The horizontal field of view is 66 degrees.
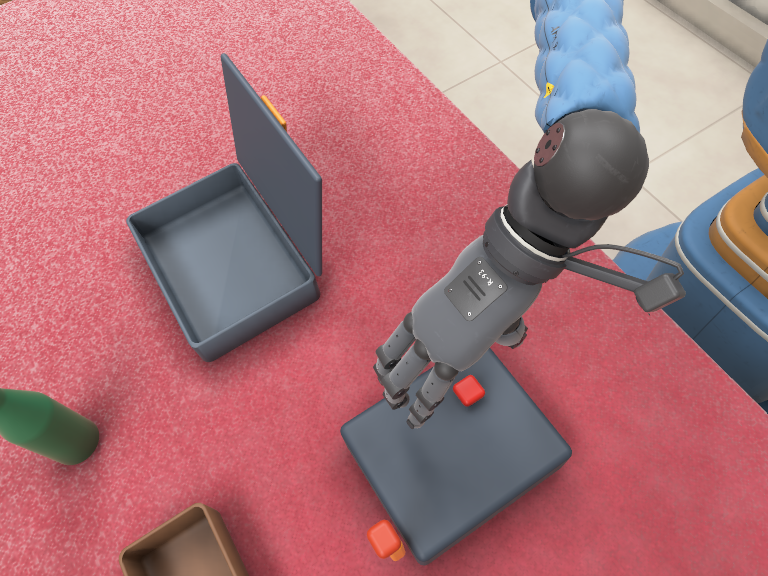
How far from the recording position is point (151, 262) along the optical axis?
711 mm

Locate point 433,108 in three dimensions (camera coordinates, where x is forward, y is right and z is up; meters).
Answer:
(0.870, 0.073, 0.265)

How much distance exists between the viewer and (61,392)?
0.690 metres

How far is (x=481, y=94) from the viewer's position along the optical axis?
1924 mm

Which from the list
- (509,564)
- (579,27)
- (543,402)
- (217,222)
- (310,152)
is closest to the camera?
(579,27)

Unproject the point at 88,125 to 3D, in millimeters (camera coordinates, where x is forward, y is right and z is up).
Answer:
(900, -451, 248)

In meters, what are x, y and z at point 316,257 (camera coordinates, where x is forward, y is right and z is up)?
(0.655, -0.075, 0.034)

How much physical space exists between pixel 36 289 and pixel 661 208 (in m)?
1.545

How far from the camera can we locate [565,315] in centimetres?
69.5

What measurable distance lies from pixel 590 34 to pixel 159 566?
613mm

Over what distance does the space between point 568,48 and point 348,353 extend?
405 mm

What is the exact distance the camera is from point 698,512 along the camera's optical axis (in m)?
0.583

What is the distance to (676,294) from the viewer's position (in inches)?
14.81

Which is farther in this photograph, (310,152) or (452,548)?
(310,152)

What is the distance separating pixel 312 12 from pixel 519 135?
99.4 centimetres

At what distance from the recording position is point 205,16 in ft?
3.309

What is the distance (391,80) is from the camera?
90.4cm

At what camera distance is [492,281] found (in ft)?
1.417

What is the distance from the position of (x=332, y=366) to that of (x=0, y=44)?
2.783 ft

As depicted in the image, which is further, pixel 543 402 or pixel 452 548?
pixel 543 402

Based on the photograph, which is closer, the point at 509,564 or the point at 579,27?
the point at 579,27

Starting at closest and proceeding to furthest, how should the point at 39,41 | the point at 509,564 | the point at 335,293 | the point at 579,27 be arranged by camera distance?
the point at 579,27
the point at 509,564
the point at 335,293
the point at 39,41

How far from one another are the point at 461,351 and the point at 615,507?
11.31 inches
